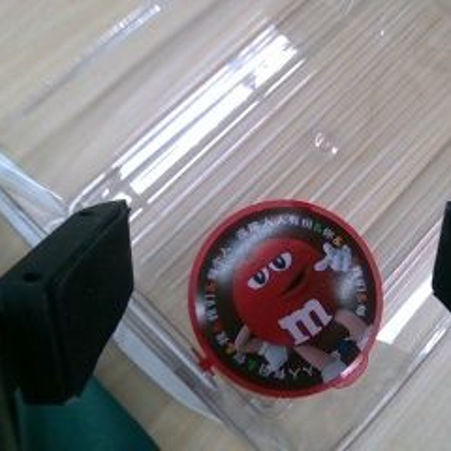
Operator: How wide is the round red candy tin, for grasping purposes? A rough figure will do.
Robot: 0.06 m.
